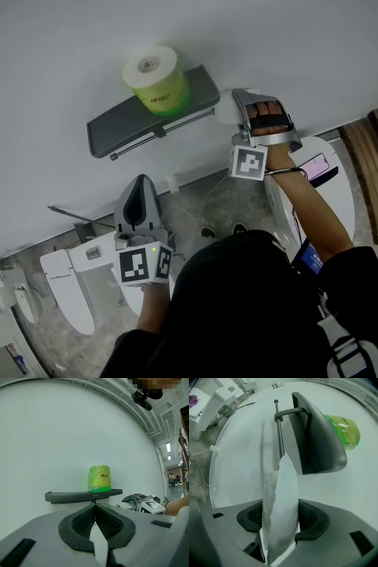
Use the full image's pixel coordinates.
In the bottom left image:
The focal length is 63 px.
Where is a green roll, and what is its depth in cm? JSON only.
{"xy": [100, 478], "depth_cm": 23.1}
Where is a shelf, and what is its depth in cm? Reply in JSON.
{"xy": [82, 496], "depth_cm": 17.0}
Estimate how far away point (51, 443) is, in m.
0.24
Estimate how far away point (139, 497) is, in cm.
22.2
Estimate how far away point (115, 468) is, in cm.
39.7
